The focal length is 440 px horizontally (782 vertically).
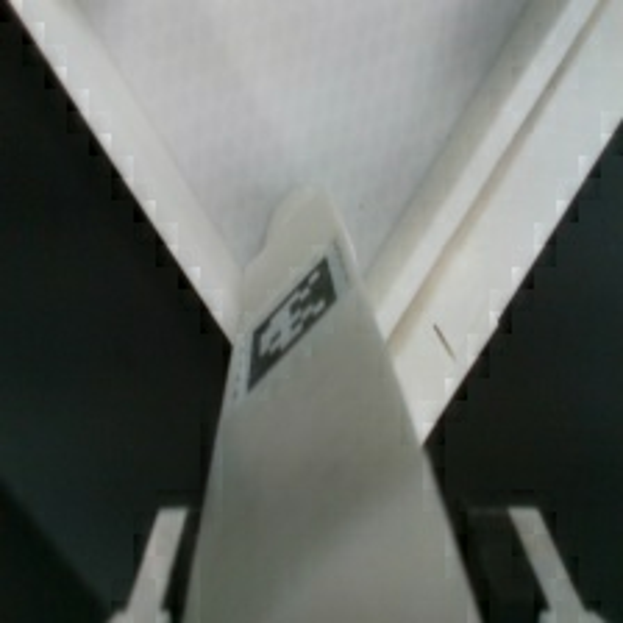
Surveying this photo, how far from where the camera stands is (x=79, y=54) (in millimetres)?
133

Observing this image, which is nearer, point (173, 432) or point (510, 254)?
point (510, 254)

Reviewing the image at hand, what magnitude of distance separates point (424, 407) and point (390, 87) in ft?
0.211

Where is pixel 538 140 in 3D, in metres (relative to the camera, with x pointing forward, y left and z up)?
(0.137, -0.069, 0.029)

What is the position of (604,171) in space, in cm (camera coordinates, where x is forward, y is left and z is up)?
(16.8, -11.0, 2.9)

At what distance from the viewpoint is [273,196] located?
16.0cm

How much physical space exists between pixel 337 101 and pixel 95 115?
77 mm

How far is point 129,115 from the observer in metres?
0.144

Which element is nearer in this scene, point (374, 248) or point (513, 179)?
point (513, 179)

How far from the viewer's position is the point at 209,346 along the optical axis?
171 millimetres

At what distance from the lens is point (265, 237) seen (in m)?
0.162

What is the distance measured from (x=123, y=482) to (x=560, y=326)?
0.181 metres

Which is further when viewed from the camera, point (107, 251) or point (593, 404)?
point (593, 404)

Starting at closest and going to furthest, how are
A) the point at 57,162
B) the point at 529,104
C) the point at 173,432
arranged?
the point at 529,104 → the point at 57,162 → the point at 173,432

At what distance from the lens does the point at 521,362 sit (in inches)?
7.09

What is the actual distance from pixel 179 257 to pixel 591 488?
0.181 metres

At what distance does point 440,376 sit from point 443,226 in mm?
29

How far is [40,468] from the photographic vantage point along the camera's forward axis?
17.6 cm

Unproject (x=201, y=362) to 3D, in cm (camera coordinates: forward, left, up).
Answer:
(17.2, 4.5, -1.2)

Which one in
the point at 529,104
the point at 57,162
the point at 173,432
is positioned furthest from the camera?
the point at 173,432

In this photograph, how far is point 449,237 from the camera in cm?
14.1

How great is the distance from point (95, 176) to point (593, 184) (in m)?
0.185

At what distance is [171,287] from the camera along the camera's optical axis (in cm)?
16.6
